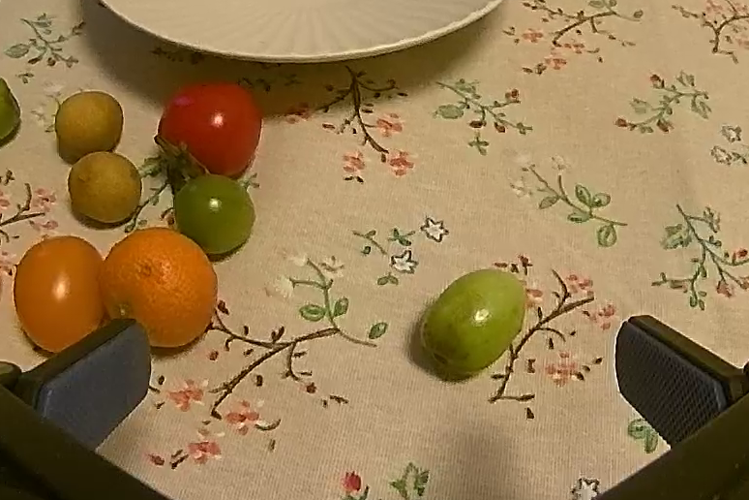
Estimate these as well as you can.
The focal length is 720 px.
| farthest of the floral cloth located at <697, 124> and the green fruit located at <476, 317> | The floral cloth |
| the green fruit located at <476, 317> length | 3.7 cm |
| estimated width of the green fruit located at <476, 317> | 2.6 cm |
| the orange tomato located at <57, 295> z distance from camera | 20.7 cm |
